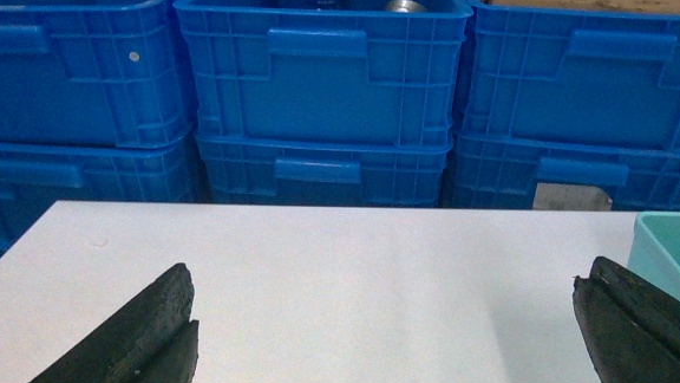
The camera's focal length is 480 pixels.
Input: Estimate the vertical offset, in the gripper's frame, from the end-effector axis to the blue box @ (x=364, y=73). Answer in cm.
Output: 11.5 cm down
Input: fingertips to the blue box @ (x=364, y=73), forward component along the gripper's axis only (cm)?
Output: 43.2 cm
